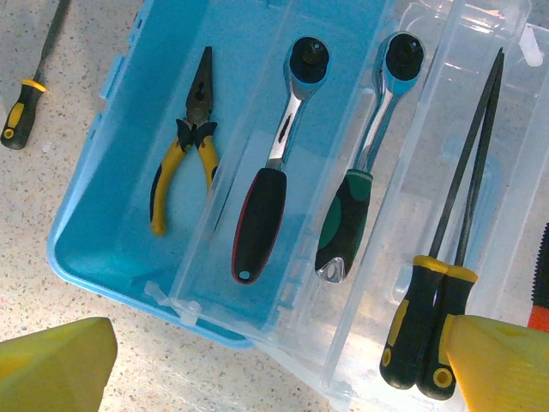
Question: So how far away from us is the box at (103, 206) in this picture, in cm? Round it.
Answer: 24 cm

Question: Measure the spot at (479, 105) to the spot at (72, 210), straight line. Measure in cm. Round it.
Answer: 25 cm

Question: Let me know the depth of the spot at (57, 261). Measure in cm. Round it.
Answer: 21 cm

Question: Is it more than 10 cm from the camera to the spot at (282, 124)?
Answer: yes

